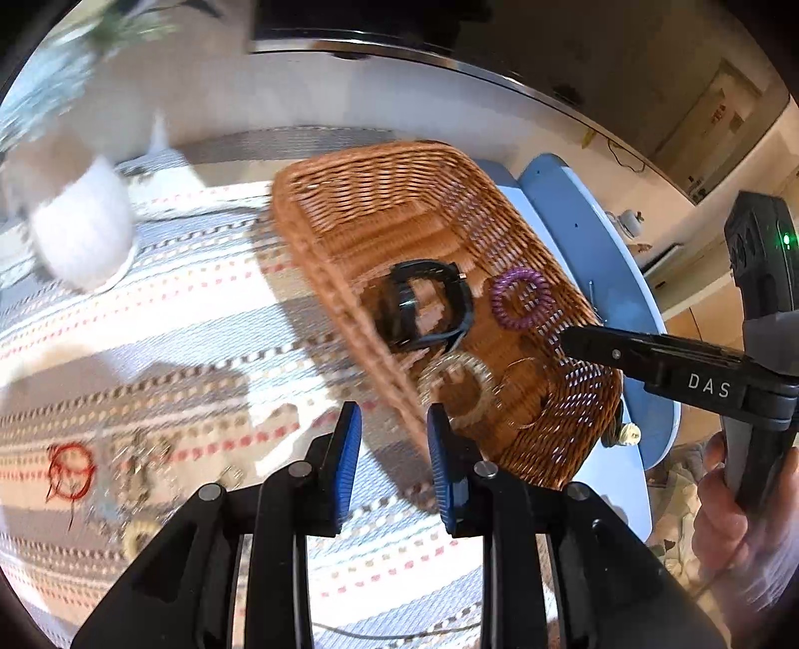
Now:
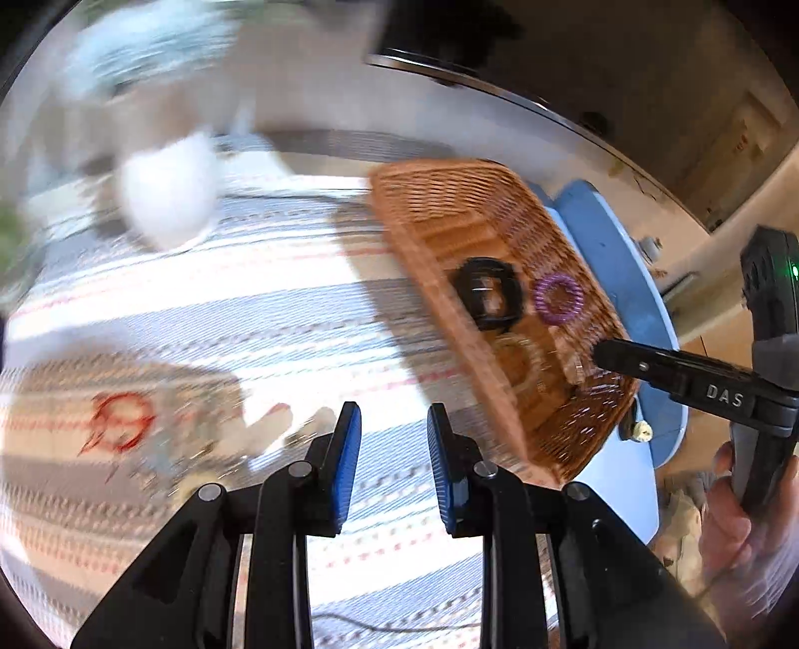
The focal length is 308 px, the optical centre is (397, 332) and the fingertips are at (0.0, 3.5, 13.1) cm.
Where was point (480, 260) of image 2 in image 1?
[413, 265]
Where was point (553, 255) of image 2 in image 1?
[513, 245]
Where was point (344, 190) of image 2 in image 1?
[264, 197]
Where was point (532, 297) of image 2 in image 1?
[488, 299]
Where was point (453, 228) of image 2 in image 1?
[391, 225]
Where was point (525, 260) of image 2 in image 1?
[480, 254]
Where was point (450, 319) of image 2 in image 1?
[366, 349]
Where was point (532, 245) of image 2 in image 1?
[488, 235]
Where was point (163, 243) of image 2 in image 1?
[86, 284]
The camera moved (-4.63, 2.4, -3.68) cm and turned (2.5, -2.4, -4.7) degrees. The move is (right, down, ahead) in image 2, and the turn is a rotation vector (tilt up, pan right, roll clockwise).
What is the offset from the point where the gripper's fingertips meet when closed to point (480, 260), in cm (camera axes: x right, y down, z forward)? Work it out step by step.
In image 1: (413, 265)
Lens distortion: too large to triangulate
Depth by eye ≈ 24.4 cm
Right of the camera ≈ 6.9 cm
Down from the camera ≈ -5.9 cm
Offset = (right, down, depth) − fingertips = (6.9, -5.9, 24.4) − (0.0, 3.5, 13.1) = (6.9, -9.4, 11.3) cm
Between the fingers? no
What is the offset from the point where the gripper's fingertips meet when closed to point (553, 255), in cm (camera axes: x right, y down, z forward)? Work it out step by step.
In image 1: (513, 245)
Lens distortion: too large to triangulate
Depth by eye ≈ 28.9 cm
Right of the camera ≈ 16.5 cm
Down from the camera ≈ -8.1 cm
Offset = (right, down, depth) − fingertips = (16.5, -8.1, 28.9) − (0.0, 3.5, 13.1) = (16.5, -11.6, 15.8) cm
Between the fingers? no
